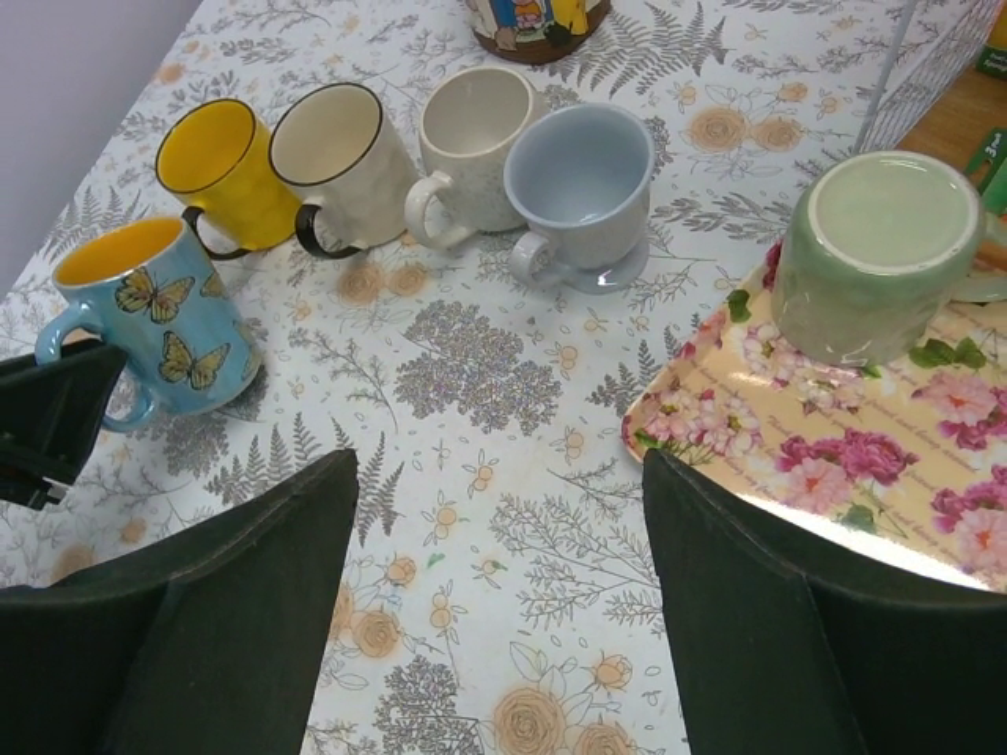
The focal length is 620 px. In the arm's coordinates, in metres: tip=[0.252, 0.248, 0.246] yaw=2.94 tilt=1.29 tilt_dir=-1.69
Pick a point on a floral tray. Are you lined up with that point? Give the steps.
Floral tray: at (883, 460)
Spot straight below the gripper: (617, 571)
Offset right in the image ~ 0.147 m
Offset up in the image ~ 0.054 m
Image right, in the arm's axes = (cos(yaw), sin(yaw)) = (cos(2.94), sin(2.94)) = (-0.980, 0.200)
Image up, in the arm's axes = (-sin(yaw), cos(yaw)) = (-0.200, -0.980)
Move = offset right * image right + offset up * image up = 0.147 * (-0.980, 0.200) + 0.054 * (-0.200, -0.980) = (-0.155, -0.024) m
Target = tip + move = (0.252, 0.248) + (-0.155, -0.024) = (0.097, 0.224) m
Distance to move = sqrt((-0.155)**2 + (-0.024)**2) = 0.157 m
Lined up (within 0.02 m)? 0.157 >= 0.02, so no
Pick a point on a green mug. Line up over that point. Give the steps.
Green mug: at (883, 239)
Spot straight below the gripper: (617, 571)
Offset right in the image ~ 0.144 m
Offset up in the image ~ 0.135 m
Image right, in the arm's axes = (cos(yaw), sin(yaw)) = (cos(2.94), sin(2.94)) = (-0.980, 0.200)
Image up, in the arm's axes = (-sin(yaw), cos(yaw)) = (-0.200, -0.980)
Move = offset right * image right + offset up * image up = 0.144 * (-0.980, 0.200) + 0.135 * (-0.200, -0.980) = (-0.168, -0.104) m
Target = tip + move = (0.252, 0.248) + (-0.168, -0.104) = (0.084, 0.144) m
Distance to move = sqrt((-0.168)**2 + (-0.104)**2) = 0.198 m
Lined up already (within 0.02 m)? 0.198 >= 0.02, so no
